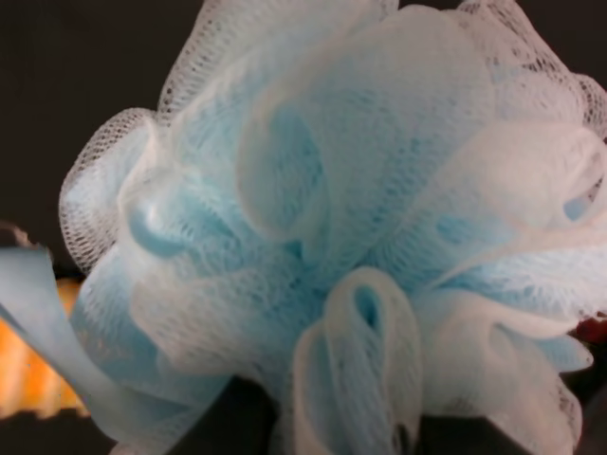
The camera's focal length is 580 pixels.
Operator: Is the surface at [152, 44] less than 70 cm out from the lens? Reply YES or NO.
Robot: YES
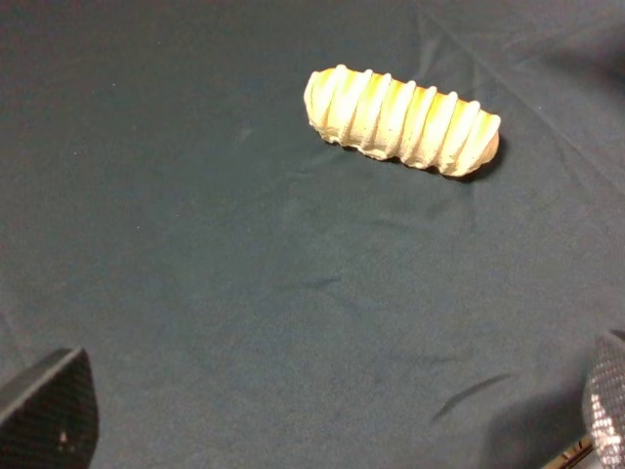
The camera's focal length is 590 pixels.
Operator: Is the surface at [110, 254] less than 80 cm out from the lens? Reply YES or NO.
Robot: YES
